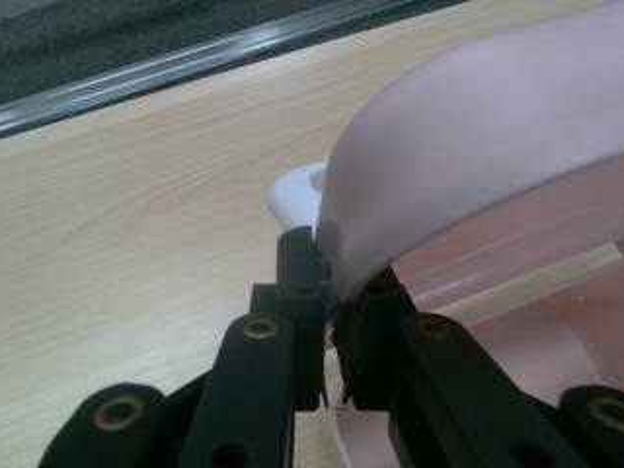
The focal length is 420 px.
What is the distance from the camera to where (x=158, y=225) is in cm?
33.6

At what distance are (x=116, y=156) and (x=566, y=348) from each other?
0.39 m

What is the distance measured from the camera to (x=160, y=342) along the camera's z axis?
307 millimetres

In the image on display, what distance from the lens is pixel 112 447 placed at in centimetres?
5.1

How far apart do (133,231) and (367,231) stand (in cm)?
29.4

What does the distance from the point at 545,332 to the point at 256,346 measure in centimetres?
32.7

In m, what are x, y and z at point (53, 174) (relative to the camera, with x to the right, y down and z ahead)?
(-0.218, -0.050, 0.341)

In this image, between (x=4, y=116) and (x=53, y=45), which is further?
(x=53, y=45)

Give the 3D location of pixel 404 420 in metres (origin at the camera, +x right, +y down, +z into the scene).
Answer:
(0.016, 0.033, 0.076)

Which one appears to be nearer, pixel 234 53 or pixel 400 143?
pixel 400 143

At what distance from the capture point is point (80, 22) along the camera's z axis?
1.14 meters

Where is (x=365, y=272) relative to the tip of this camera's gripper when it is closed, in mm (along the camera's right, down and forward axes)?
(8, 0, -32)

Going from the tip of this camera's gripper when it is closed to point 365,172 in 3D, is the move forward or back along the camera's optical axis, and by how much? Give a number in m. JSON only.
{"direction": "back", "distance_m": 0.030}

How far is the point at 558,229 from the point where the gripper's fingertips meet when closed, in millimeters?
127

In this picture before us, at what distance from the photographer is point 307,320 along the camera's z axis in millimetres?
81

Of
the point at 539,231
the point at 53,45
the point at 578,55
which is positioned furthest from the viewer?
the point at 53,45

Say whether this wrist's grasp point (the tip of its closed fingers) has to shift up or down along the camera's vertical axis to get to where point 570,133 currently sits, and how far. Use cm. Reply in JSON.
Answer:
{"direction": "up", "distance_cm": 2.2}

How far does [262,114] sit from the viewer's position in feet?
1.25

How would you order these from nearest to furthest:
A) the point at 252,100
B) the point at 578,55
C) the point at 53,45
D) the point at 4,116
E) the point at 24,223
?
1. the point at 578,55
2. the point at 24,223
3. the point at 252,100
4. the point at 4,116
5. the point at 53,45

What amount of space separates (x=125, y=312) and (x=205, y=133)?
0.17 metres

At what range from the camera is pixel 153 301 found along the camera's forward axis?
12.43 inches

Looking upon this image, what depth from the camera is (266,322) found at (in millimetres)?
75

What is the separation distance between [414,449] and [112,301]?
295 millimetres

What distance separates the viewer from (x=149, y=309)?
1.029 ft

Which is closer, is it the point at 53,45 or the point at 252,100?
the point at 252,100

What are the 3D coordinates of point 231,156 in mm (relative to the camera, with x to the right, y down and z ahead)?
(-71, -67, 363)

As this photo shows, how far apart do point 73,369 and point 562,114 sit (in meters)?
0.33
